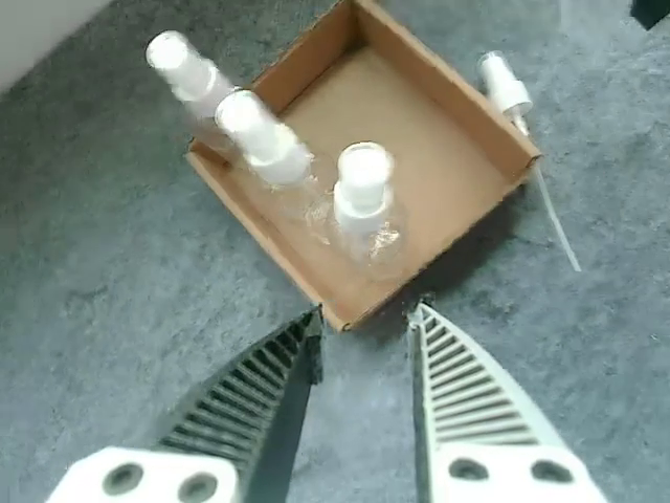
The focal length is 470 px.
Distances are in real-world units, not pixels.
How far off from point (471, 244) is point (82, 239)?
0.281 metres

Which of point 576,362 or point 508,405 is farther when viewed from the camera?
point 576,362

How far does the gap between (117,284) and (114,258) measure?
0.064ft

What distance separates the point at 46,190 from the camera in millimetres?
366

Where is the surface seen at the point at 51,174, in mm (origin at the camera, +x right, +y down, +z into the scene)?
(-219, -59, 367)

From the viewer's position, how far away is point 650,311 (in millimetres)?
278

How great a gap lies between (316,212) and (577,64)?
194mm

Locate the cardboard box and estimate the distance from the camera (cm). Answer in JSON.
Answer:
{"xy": [452, 83], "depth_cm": 27.6}

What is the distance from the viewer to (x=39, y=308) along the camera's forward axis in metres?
0.352

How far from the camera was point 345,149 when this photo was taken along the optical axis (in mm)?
326

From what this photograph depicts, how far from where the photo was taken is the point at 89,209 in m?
0.356

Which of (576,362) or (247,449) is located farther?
(576,362)

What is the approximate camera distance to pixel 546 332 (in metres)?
0.286

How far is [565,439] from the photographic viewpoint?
0.905ft

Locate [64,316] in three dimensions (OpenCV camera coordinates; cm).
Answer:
(-19.8, 4.8, 34.7)

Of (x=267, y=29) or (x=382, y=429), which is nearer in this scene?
(x=382, y=429)

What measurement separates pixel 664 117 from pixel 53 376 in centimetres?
44.4

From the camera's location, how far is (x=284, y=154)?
7.83 inches
